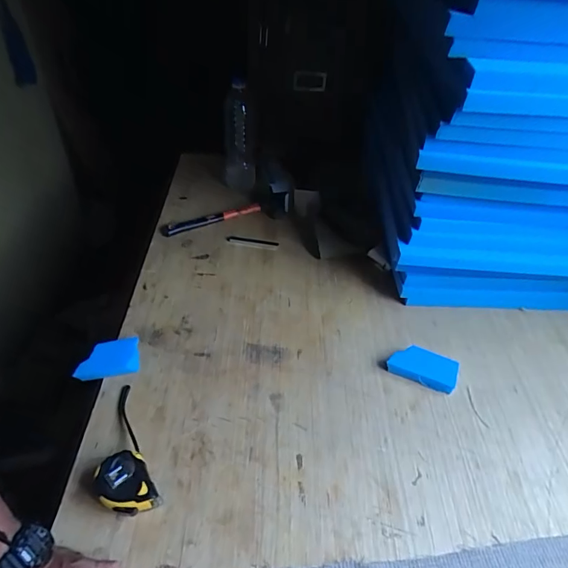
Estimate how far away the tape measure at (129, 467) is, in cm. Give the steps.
Endpoints: (122, 387), (155, 507)
Actual size ≈ 18.0 cm
Size in the image = √((155 − 122)² + (507 − 387)²) = 124 px
Focal length ≈ 410 px
Distance from the camera = focal length × actual size ÷ size in the image = 410 × 18.0 ÷ 124 = 59.5 cm
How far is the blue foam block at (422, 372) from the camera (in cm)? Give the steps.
Endpoints: (389, 356), (456, 382)
Actual size ≈ 12.7 cm
Size in the image = √((456 − 389)² + (382 − 356)²) = 72 px
Distance from the camera = focal length × actual size ÷ size in the image = 410 × 12.7 ÷ 72 = 72.3 cm
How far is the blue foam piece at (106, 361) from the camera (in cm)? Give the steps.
Endpoints: (72, 373), (140, 361)
Actual size ≈ 11.6 cm
Size in the image = √((140 − 72)² + (373 − 361)²) = 69 px
Distance from the camera = focal length × actual size ÷ size in the image = 410 × 11.6 ÷ 69 = 68.9 cm
